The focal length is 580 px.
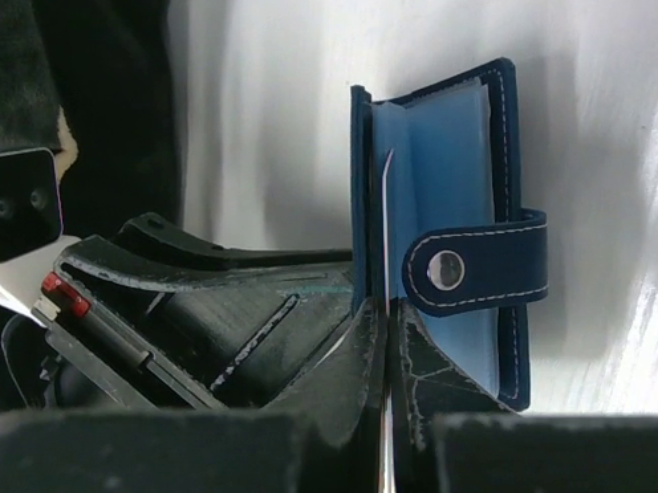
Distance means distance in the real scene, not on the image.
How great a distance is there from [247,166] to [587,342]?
210 mm

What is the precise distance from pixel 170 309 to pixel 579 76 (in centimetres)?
16.9

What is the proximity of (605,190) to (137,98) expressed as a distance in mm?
284

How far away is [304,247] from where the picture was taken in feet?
0.948

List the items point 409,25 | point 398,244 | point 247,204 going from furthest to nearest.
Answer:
point 247,204 → point 409,25 → point 398,244

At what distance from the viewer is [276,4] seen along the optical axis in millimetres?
270

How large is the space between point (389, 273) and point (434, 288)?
0.018 metres

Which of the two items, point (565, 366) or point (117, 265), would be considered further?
point (117, 265)

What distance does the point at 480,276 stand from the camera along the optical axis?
144 mm

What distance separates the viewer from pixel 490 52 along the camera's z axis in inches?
7.07

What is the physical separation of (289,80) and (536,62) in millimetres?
136

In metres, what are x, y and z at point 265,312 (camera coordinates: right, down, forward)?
(-0.023, 0.025, 0.225)

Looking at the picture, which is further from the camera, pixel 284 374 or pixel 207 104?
pixel 207 104

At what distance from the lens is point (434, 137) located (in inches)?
6.70

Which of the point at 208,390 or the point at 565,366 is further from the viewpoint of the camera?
the point at 208,390

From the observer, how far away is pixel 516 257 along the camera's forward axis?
0.485ft

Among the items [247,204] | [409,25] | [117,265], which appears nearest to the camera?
[409,25]

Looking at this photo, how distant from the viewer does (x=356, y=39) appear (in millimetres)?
231

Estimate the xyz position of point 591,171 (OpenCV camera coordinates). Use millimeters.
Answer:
(76, -22, 159)

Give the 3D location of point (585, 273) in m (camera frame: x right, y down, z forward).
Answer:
(0.078, 0.008, 0.166)

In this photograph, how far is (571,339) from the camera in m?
0.174

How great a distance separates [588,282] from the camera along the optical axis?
0.544ft
